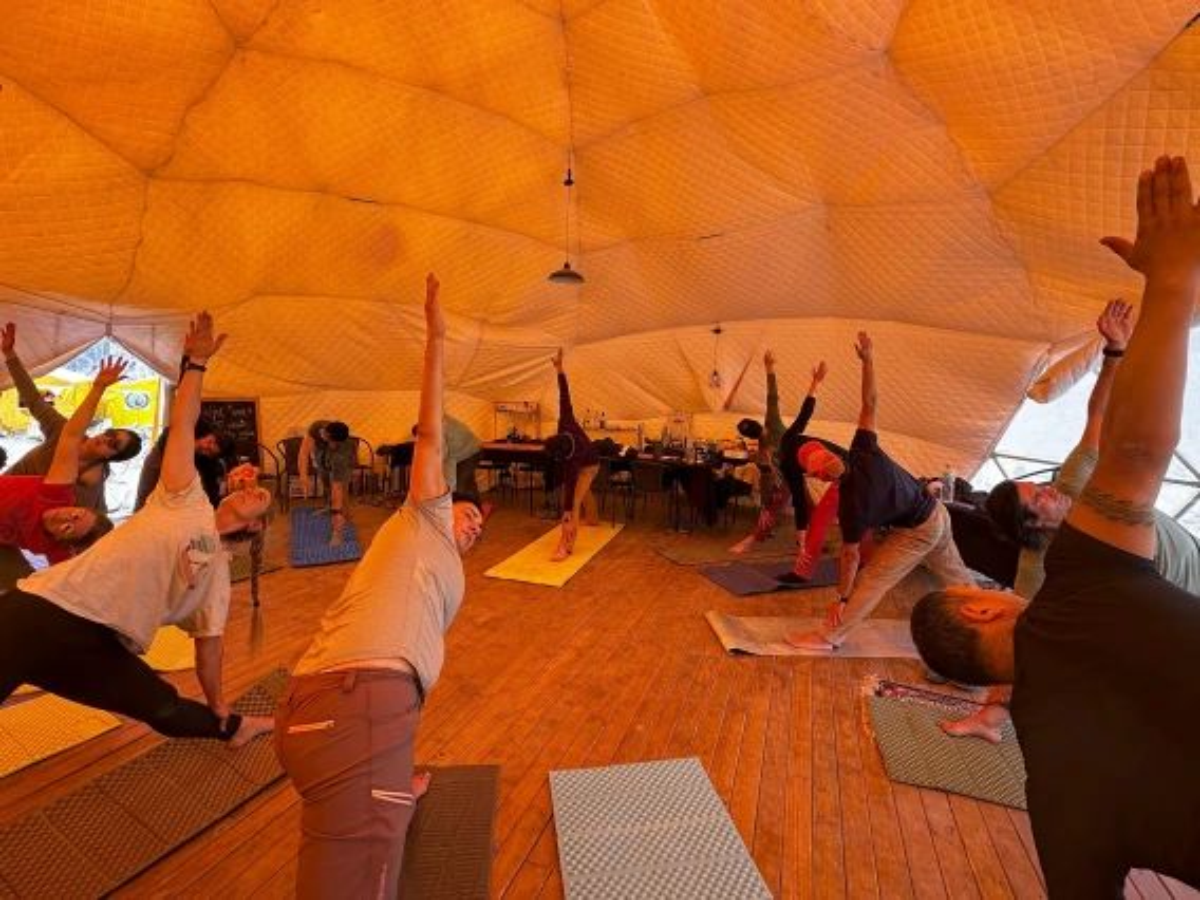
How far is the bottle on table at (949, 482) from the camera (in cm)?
543.0
